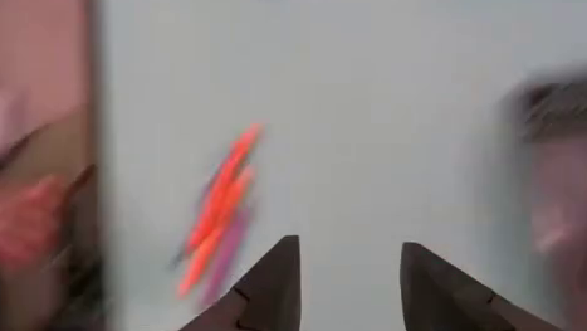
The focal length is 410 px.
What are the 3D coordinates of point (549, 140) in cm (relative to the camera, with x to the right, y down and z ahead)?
(15.3, -1.5, 23.5)

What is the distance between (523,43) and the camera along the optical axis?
0.834 feet

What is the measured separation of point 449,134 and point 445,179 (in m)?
0.030

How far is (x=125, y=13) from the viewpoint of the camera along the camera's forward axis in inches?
14.20

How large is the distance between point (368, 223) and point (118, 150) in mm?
208

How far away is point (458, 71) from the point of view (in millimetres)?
264

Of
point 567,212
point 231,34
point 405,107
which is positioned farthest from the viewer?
point 231,34

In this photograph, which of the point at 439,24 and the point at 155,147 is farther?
the point at 155,147

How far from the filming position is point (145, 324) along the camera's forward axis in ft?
0.964

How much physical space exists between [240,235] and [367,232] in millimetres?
89

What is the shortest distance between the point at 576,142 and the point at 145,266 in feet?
0.983

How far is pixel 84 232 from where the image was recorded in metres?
0.311

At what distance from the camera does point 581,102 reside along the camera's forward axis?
0.691 ft

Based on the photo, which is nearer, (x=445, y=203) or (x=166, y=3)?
(x=445, y=203)

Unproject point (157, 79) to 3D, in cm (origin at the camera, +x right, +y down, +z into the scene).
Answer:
(-10.8, -6.8, 33.6)

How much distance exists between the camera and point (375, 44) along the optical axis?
285 mm

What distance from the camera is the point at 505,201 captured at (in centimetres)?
23.6

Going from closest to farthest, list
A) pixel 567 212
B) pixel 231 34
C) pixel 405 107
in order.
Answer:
pixel 567 212 → pixel 405 107 → pixel 231 34

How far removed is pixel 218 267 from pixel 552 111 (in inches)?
9.05

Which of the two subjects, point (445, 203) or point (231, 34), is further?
point (231, 34)

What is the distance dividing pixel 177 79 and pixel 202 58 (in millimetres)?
26

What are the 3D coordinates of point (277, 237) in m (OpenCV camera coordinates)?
(-0.011, 0.049, 0.278)

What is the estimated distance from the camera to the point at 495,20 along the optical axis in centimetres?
26.3
